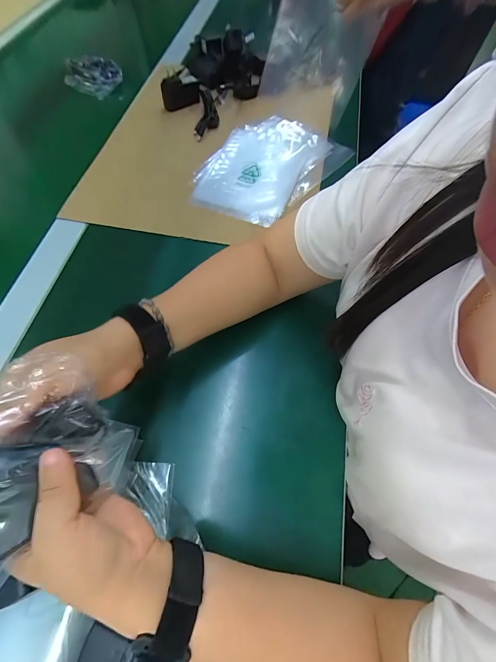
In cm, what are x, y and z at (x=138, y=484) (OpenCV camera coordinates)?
(-11.0, 15.3, 30.3)

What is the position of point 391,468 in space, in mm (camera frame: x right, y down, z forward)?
(97, 93, 206)

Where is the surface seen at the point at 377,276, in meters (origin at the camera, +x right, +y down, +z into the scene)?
(0.096, -0.040, 0.225)

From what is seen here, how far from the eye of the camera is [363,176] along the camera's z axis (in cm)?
23.1

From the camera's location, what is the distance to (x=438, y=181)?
181mm

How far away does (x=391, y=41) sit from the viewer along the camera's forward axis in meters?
0.639

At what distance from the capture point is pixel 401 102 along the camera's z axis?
0.825 meters

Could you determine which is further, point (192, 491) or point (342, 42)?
point (342, 42)

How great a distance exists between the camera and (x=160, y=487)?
0.994ft

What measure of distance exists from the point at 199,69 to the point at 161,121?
17.2cm

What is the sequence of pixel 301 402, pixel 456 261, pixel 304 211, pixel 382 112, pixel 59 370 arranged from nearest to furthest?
1. pixel 456 261
2. pixel 59 370
3. pixel 304 211
4. pixel 301 402
5. pixel 382 112

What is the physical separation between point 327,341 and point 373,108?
0.752 m

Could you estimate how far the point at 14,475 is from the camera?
180 millimetres

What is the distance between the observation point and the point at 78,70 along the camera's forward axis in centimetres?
67.3

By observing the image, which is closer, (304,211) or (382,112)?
(304,211)

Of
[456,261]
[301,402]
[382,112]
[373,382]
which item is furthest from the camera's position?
[382,112]

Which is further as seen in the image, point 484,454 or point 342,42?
point 342,42

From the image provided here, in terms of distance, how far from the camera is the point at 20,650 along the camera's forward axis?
0.241m

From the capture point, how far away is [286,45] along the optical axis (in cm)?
42.1

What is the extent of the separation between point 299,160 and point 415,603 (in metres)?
0.580

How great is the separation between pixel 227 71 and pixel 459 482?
2.544 feet

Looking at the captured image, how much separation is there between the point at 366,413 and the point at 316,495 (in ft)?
0.547

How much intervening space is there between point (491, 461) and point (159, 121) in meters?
0.680
